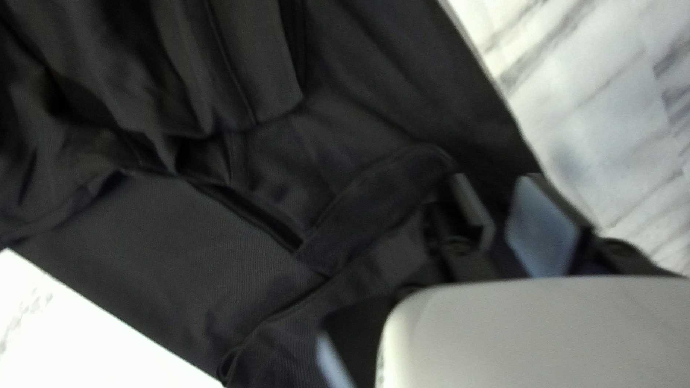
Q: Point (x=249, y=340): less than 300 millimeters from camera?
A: Yes
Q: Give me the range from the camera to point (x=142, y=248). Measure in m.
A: Approx. 0.207 meters
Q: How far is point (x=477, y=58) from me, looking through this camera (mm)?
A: Approx. 187 millimeters
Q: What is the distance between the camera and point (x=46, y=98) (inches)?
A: Approx. 6.2 inches
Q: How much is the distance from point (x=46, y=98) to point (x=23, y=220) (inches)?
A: Approx. 2.5 inches
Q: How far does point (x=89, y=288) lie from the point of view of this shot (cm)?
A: Approx. 21.3 centimeters
